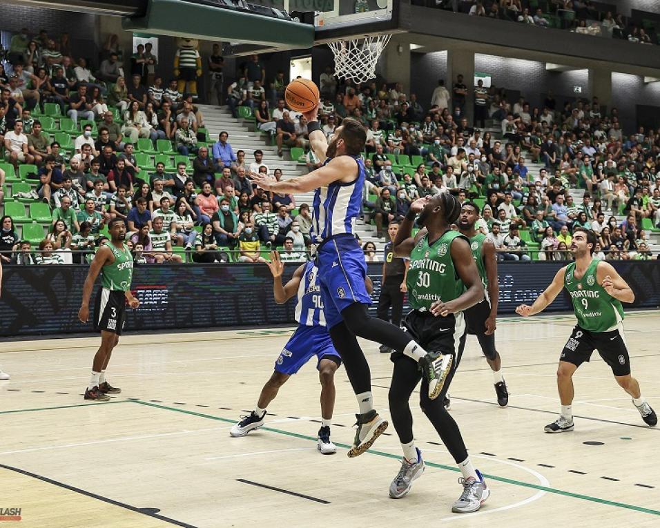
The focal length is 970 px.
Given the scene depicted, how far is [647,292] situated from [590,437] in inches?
680

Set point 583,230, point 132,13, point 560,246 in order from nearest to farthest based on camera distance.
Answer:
point 583,230 → point 132,13 → point 560,246

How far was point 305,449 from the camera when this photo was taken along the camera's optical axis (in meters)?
7.81

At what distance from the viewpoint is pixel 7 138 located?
719 inches

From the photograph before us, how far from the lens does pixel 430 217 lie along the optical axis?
6.39 metres

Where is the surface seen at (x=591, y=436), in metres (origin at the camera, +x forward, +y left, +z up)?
(8.56, -2.31, -1.52)

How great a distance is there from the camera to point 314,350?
26.5 feet

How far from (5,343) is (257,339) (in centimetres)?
403

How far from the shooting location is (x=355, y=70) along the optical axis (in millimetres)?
17672

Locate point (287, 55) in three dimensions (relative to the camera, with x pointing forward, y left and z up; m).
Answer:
(29.38, 1.28, 6.30)

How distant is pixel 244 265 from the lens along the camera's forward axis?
17.8m

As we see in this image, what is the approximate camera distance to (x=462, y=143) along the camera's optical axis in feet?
89.3

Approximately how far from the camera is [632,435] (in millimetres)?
8625

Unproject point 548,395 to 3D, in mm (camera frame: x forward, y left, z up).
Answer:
(10906, -2453, -1472)

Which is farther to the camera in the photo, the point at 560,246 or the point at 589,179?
the point at 589,179

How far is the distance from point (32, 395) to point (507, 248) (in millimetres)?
13456

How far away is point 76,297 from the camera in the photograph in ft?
52.8

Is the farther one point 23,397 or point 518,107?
point 518,107

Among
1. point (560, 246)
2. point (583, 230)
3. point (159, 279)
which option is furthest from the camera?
point (560, 246)

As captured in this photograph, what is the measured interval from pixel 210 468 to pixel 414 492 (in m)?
1.57

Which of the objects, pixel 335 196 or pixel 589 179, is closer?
pixel 335 196

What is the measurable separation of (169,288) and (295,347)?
30.4 ft

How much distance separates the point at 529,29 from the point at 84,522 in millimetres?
27160
